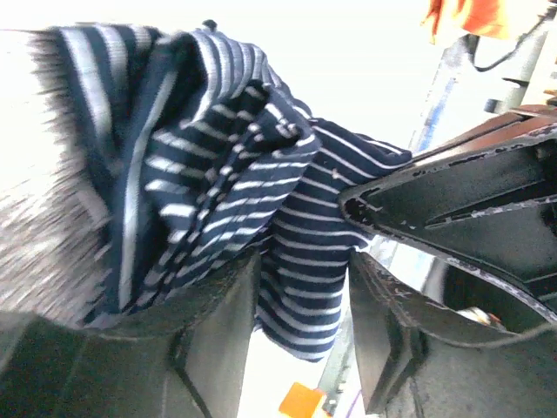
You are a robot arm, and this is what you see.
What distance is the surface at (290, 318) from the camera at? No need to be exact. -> about 146 millimetres
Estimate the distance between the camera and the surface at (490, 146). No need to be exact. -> about 120 millimetres
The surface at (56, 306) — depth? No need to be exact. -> about 93 millimetres
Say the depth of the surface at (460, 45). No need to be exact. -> about 348 millimetres
